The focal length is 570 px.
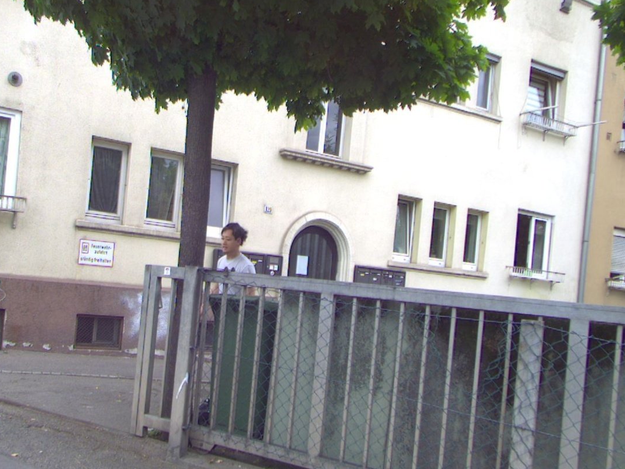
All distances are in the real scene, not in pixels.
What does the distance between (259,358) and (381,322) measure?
986 millimetres

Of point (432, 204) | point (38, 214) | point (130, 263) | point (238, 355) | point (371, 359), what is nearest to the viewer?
point (371, 359)

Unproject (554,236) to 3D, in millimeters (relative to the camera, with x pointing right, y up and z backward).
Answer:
(4999, -75, -12973)

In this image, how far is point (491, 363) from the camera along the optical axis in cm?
324

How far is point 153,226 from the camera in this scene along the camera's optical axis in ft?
27.2

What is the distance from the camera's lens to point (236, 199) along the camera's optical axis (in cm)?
865

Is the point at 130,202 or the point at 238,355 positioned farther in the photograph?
the point at 130,202

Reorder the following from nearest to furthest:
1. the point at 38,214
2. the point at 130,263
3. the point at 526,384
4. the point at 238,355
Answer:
the point at 526,384
the point at 238,355
the point at 38,214
the point at 130,263

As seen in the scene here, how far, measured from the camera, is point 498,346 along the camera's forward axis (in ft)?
10.7

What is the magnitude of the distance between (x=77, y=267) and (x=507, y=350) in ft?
19.8

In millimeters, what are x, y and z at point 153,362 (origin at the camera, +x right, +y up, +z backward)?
(-2217, -1729, -7732)

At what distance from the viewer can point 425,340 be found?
3394 millimetres

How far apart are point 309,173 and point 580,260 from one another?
7.08m

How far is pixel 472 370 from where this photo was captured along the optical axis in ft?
10.8

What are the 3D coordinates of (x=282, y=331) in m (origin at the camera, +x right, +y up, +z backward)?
(-0.19, -0.60, -3.62)

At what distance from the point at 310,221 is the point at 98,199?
3397mm

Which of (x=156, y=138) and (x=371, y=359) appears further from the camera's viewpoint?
(x=156, y=138)

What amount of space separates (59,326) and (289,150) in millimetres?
4325

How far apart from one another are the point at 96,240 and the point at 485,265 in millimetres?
7604

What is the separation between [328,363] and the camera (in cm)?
344

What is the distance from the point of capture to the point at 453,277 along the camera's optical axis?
11.3 m

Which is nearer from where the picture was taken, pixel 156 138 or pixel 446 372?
pixel 446 372

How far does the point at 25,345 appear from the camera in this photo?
7019 mm
